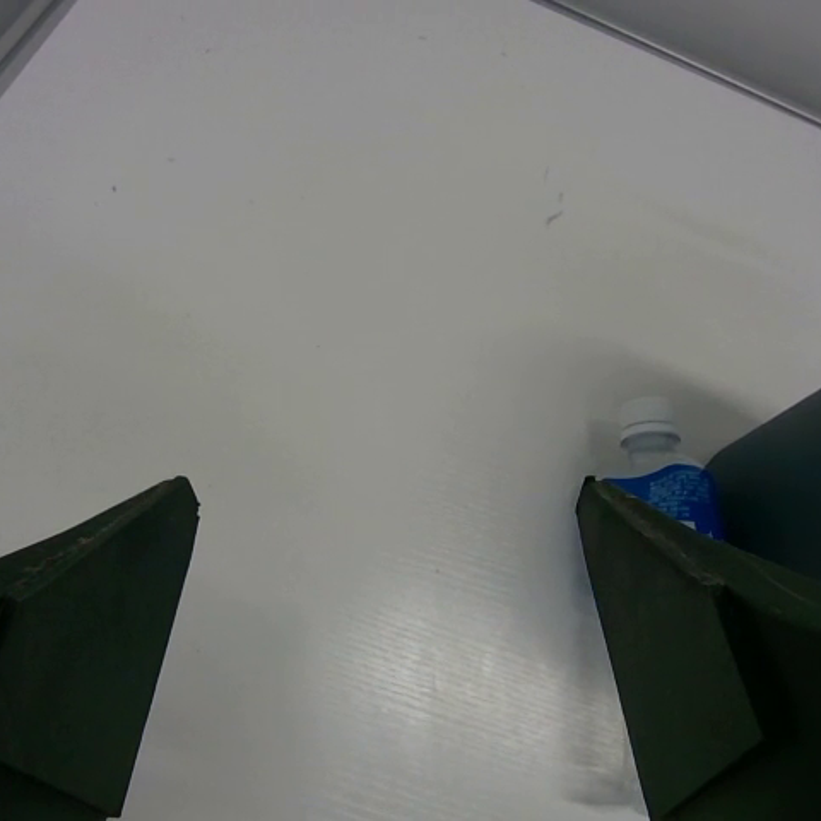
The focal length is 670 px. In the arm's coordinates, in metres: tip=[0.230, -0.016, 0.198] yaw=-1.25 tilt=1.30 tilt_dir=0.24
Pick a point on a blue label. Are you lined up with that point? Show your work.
Blue label: pixel (679, 491)
Where the gripper would land, going straight down: (296, 612)
Offset right in the picture ≈ 0.183 m
Offset up in the picture ≈ 0.055 m
Picture right, in the arm's axes = (cos(yaw), sin(yaw)) = (cos(-1.25), sin(-1.25)) = (0.315, -0.949)
Picture up, in the arm's axes = (-sin(yaw), cos(yaw)) = (0.949, 0.315)
Move = offset right × picture right + offset up × picture up = 0.183 × (0.315, -0.949) + 0.055 × (0.949, 0.315) = (0.110, -0.156) m
New position = tip + move = (0.230, -0.016) + (0.110, -0.156) = (0.340, -0.172) m
Distance to move = √(0.110² + (-0.156)²) = 0.191 m
Lined up (within 0.02 m)? 0.191 ≥ 0.02, so no
